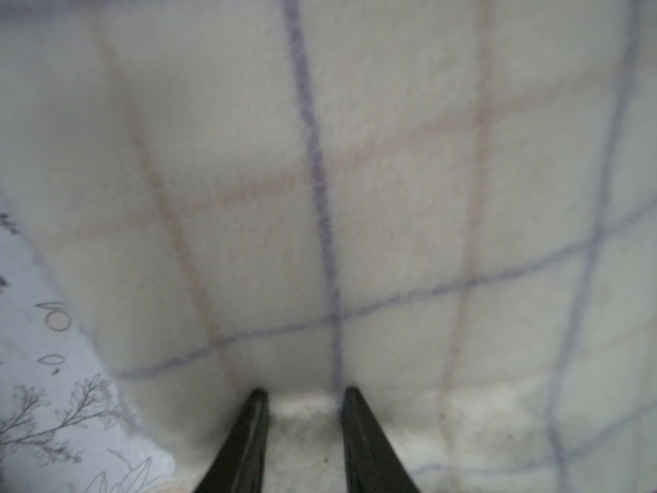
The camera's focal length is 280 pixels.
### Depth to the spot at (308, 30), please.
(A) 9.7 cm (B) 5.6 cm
B

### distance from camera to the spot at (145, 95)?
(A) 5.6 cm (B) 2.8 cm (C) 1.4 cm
A

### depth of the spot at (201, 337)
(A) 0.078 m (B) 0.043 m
A

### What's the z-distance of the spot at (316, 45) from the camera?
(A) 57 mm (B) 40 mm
A

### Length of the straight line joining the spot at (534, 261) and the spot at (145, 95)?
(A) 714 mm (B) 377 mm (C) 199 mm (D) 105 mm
D

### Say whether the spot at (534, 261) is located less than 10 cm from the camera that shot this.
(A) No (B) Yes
B

